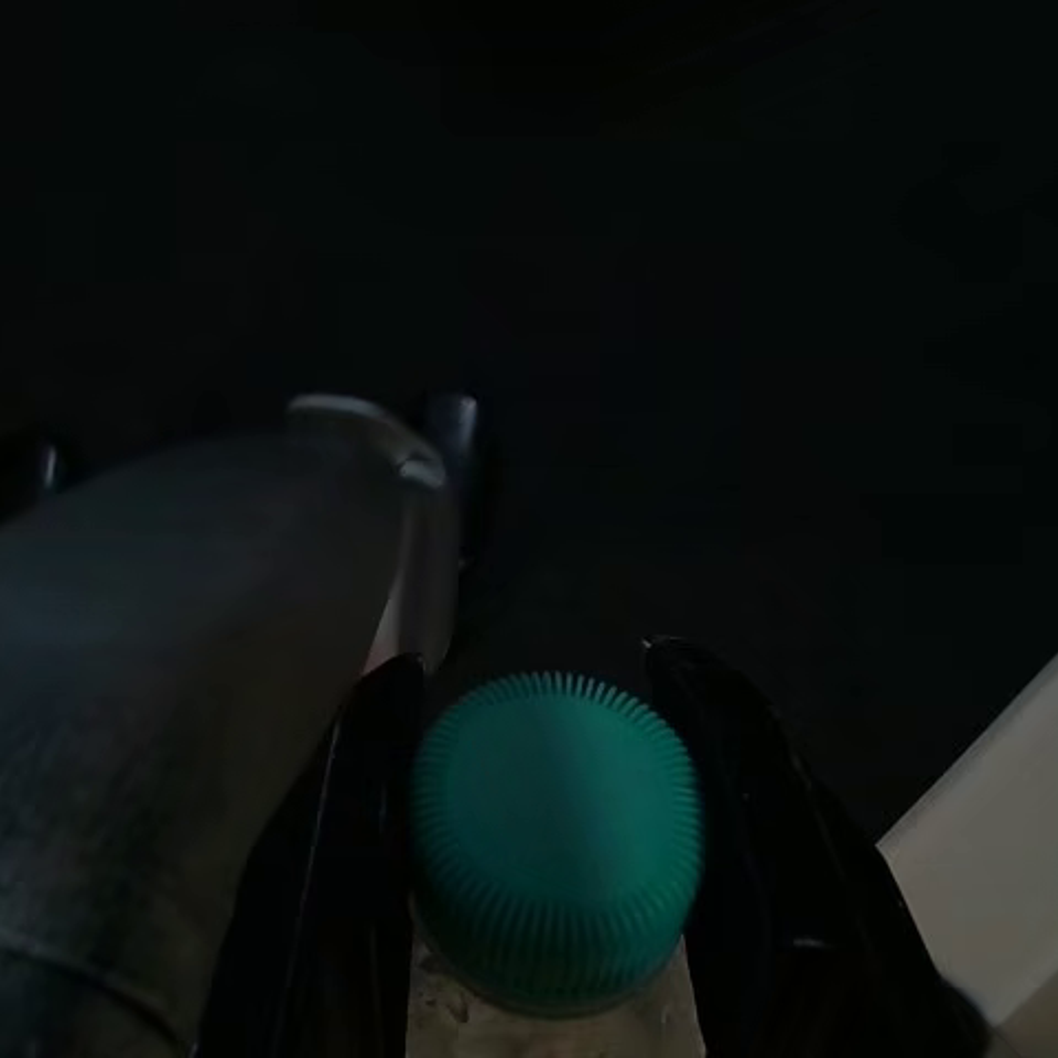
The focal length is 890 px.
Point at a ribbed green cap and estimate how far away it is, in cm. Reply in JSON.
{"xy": [558, 816], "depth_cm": 7.8}
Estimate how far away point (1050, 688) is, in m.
0.605
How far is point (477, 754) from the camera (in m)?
0.082
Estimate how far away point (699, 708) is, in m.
0.086
